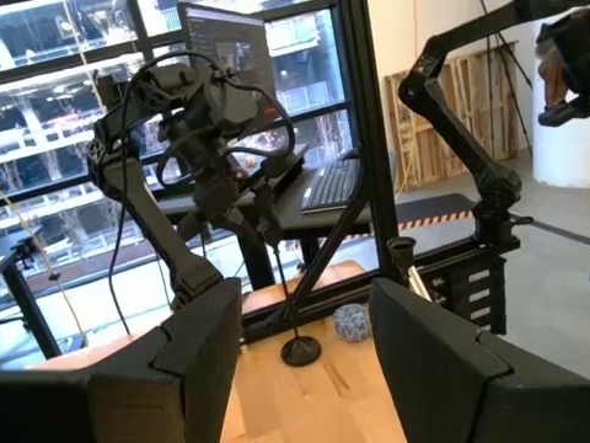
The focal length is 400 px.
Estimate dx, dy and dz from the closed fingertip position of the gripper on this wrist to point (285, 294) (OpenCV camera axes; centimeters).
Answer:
(-2.3, 12.6, 68.6)

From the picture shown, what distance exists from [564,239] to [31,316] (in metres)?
3.173

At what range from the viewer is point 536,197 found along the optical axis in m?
3.254

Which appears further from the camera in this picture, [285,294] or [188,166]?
[285,294]

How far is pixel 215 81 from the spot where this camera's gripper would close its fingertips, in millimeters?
417

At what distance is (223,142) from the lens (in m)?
0.508

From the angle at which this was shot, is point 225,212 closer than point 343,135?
Yes

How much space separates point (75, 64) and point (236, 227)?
10.379ft

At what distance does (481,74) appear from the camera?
3.619 m

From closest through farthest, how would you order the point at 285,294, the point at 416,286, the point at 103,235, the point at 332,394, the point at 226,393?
the point at 226,393, the point at 332,394, the point at 416,286, the point at 285,294, the point at 103,235

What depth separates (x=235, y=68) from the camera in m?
1.223

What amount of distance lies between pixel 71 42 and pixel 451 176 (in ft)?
11.320

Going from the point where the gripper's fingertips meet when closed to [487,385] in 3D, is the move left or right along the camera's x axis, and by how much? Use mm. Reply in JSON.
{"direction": "right", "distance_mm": 25}

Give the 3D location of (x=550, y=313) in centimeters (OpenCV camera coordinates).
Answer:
(121.5, 43.9, 196.9)

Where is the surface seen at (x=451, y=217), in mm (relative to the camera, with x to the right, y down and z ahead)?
(1179, -32, 3093)

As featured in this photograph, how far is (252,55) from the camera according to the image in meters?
1.357

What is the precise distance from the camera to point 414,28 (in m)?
3.383

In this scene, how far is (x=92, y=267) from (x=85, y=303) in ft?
1.471

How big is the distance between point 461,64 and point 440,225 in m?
1.525

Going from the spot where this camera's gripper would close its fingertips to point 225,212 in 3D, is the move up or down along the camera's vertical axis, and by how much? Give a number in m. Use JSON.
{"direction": "up", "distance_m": 0.033}

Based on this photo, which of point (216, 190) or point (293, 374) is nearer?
point (216, 190)

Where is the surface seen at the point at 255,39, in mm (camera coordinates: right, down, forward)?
(-141, -631, 1379)

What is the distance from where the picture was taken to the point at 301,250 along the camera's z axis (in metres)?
1.132

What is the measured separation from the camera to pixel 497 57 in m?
3.603

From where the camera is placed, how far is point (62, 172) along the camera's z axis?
10.291 feet

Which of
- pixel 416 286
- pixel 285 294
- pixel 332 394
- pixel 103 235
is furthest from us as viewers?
pixel 103 235

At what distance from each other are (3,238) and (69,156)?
1188 millimetres
